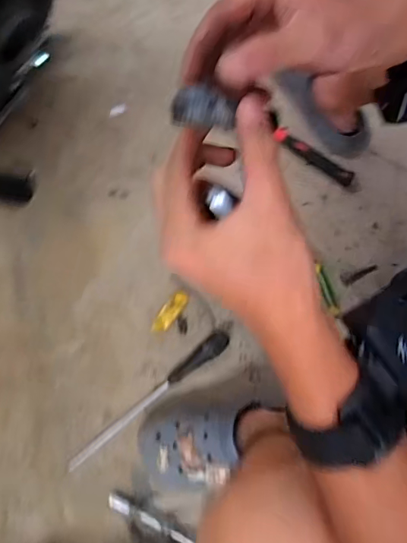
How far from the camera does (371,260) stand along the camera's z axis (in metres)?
0.766

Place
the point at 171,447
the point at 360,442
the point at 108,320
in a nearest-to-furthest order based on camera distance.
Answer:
1. the point at 360,442
2. the point at 171,447
3. the point at 108,320

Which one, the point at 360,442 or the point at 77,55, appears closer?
the point at 360,442

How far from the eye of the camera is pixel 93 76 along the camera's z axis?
83.5cm

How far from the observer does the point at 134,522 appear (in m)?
0.744

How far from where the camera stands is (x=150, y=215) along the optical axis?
804 mm

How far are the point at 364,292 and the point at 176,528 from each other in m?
0.442

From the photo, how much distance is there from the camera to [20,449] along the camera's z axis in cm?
78.3

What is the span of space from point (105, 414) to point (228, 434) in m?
0.201

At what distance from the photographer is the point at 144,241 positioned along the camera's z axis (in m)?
0.801

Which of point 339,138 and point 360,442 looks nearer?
point 360,442

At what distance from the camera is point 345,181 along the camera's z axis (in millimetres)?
771

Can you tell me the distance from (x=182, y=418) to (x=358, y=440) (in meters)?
0.496

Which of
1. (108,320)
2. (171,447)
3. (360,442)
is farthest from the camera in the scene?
(108,320)

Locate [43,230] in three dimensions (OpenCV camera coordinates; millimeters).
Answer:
(-265, -81, 795)

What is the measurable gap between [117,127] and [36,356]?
410mm

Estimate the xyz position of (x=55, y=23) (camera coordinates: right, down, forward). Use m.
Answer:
(-0.287, -0.486, 0.837)

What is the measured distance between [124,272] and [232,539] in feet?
1.715

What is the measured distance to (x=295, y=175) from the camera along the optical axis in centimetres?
78.1

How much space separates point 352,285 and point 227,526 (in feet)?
1.660

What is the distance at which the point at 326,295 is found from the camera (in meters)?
0.759

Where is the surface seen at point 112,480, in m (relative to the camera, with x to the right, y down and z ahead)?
(-0.129, 0.291, 0.764)
